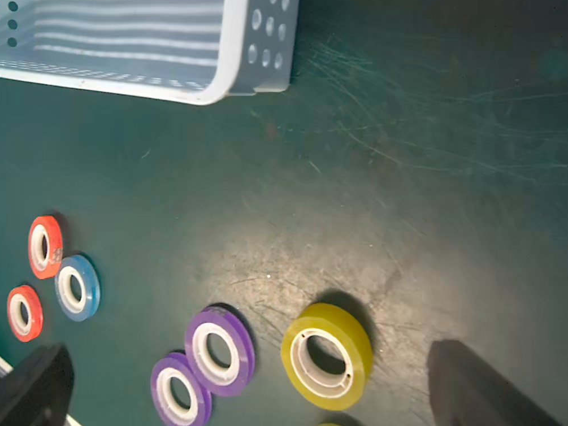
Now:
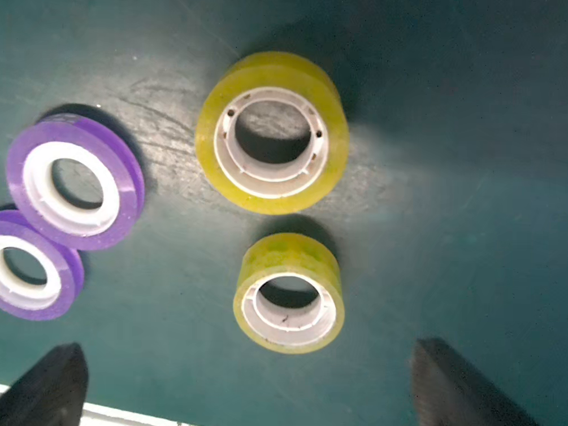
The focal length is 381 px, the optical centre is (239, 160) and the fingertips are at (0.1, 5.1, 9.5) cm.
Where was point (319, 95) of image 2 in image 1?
[348, 342]
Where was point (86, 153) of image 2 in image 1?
[226, 334]
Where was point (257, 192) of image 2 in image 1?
[313, 390]
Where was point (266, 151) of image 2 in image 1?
[326, 362]
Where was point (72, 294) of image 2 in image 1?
[202, 421]
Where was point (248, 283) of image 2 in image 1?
out of view
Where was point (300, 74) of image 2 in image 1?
[336, 327]
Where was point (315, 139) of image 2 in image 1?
[348, 366]
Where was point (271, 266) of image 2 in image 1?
out of view
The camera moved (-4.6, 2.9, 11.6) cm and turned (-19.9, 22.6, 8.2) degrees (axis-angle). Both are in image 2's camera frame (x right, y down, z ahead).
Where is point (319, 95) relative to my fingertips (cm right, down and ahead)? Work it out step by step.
Match in image 1: (348, 342)
Lens distortion: small
Corrected for the turn = (348, 342) rotated by (19.9, -22.6, -8.2) degrees = (204, 188)
Disparity in x = 204 - 319 = -115 px
Pixels from centre = 204 - 239 = -35 px
Depth = (focal length × move right - pixels from centre × move ahead) / disparity = (381 × (-4.6) - (-35) × 11.6) / (-115) = (-1752.6 - (-406)) / (-115) = -1346.6 / (-115) = 11.7 cm
Right of the camera = (x - centre x) × depth / focal length = (319 - 239) × 11.7 / 381 = 2.5 cm
Down from the camera = (y - centre y) × depth / focal length = (95 - 160) × 11.7 / 381 = -2.0 cm
From the fingertips = (right, down, depth) - fingertips = (2.5, -2.0, 11.7) - (0.1, 5.1, 9.5) = (2.4, -7.1, 2.2) cm
Between the fingers? no
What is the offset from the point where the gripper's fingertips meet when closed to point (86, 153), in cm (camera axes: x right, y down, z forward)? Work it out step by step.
Match in image 1: (226, 334)
Lens distortion: small, but non-square pixels can throw off triangulation
Depth ≈ 14.4 cm
Right of the camera = (x - centre x) × depth / focal length = (86 - 239) × 14.4 / 381 = -5.8 cm
Down from the camera = (y - centre y) × depth / focal length = (153 - 160) × 14.4 / 381 = -0.3 cm
From the fingertips = (right, down, depth) - fingertips = (-5.8, -0.3, 14.4) - (0.1, 5.1, 9.5) = (-5.9, -5.4, 4.9) cm
Between the fingers? no
